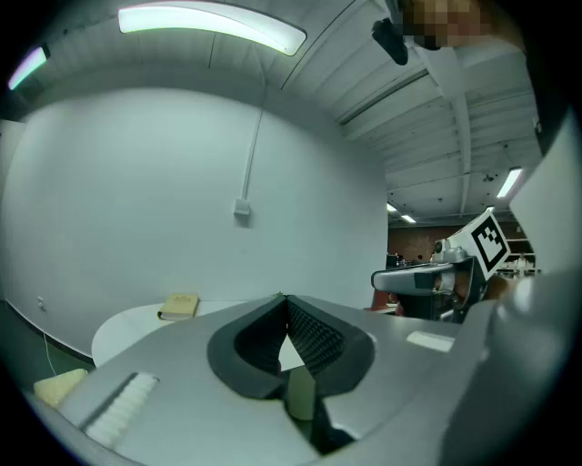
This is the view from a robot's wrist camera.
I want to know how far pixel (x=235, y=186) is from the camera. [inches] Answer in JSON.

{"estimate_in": 31.4}

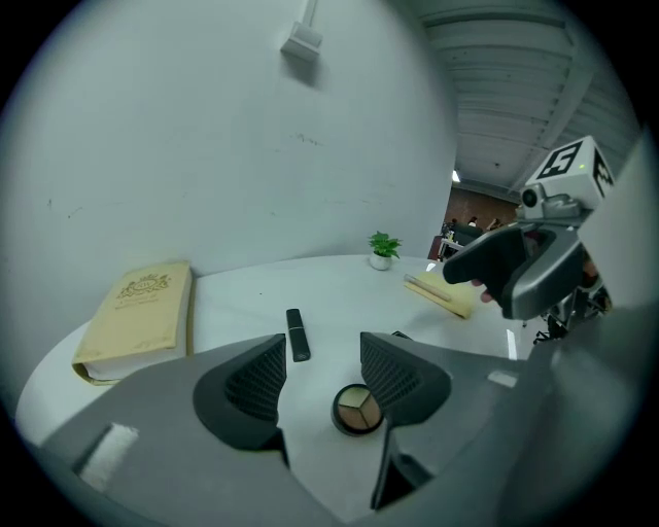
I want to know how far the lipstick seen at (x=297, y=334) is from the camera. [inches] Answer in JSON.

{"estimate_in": 7.1}

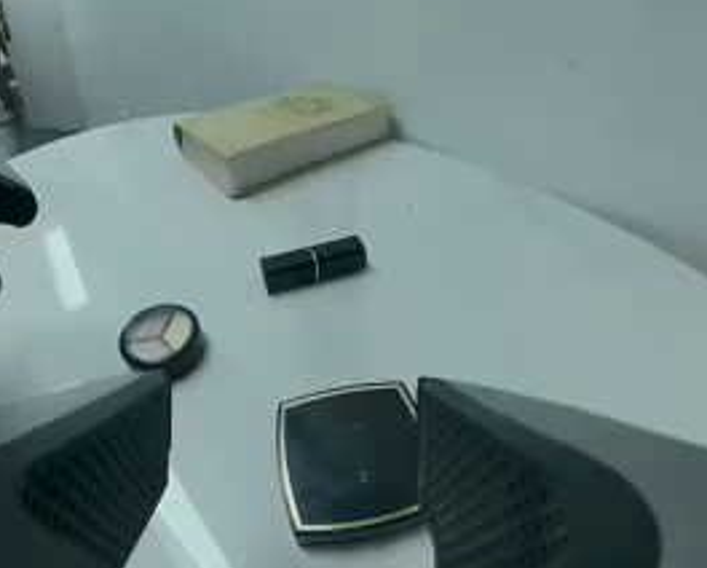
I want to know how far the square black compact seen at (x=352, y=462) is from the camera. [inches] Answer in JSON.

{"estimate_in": 7.0}

